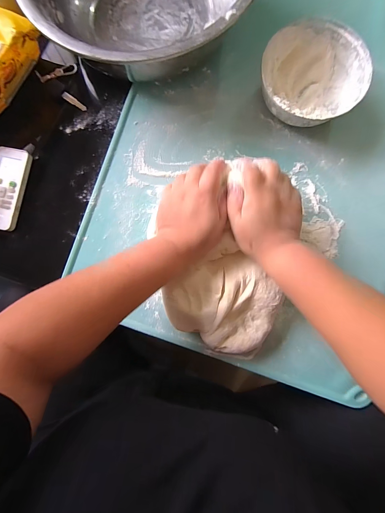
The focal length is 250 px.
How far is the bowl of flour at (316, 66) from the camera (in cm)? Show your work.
Opposite edges: (261, 72), (372, 72)
Physical size ≈ 16.4 cm
Size in pixels = 372 - 261 = 111 px
Distance from the camera = focal length * physical size / size in pixels = 250 * 16.4 / 111 = 36.9 cm
